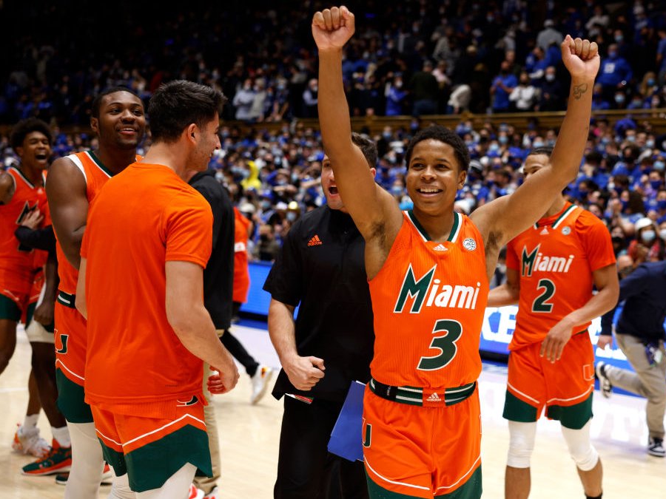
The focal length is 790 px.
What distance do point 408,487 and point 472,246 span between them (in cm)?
87

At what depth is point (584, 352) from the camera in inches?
175

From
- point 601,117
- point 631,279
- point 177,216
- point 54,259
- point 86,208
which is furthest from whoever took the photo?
point 601,117

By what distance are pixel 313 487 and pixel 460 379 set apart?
0.97 meters

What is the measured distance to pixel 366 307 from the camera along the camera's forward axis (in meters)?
3.36

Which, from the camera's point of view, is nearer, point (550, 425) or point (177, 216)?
point (177, 216)

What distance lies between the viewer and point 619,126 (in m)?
13.3

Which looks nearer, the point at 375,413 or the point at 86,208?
the point at 375,413

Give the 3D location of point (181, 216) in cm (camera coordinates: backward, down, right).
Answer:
(-266, -11, -51)

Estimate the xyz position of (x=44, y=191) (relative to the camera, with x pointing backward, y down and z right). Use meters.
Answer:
(-5.41, -0.40, -1.98)

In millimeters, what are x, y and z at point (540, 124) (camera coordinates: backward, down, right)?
(-14714, -2330, 3867)

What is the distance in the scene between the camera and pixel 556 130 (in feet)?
46.1

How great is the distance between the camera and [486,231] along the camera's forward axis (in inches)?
117

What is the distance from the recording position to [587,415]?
4.36m

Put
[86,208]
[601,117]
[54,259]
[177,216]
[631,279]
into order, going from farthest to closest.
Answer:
[601,117] → [631,279] → [54,259] → [86,208] → [177,216]

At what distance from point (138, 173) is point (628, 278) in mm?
4907

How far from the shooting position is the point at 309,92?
1884 centimetres

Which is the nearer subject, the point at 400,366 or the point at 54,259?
the point at 400,366

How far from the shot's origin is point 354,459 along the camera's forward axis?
3.10m

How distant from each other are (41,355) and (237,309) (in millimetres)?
3541

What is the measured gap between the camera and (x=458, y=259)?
278 centimetres

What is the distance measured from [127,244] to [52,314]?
239 cm

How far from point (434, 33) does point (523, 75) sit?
3686 mm
